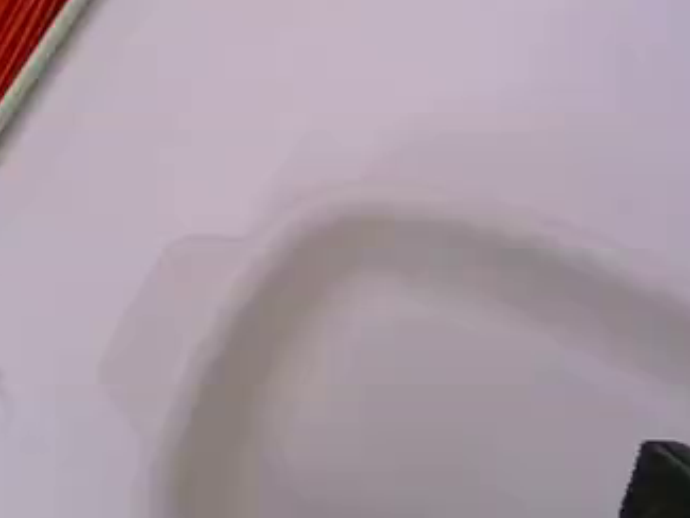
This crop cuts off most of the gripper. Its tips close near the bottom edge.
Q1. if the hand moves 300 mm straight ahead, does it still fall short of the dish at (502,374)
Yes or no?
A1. No

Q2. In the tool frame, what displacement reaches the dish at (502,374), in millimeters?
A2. 85 right, 94 down, 140 forward

